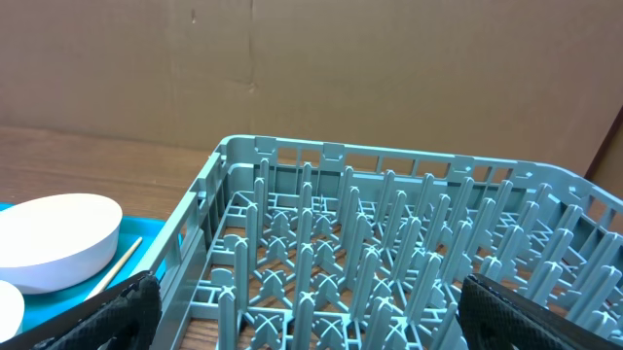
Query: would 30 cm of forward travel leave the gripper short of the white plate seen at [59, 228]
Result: no
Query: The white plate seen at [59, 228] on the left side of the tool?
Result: yes
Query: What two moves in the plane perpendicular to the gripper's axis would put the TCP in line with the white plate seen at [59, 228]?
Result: left by 27.8 cm / down by 13.0 cm
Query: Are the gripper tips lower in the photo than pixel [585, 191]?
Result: yes
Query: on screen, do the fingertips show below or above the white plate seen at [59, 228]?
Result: below
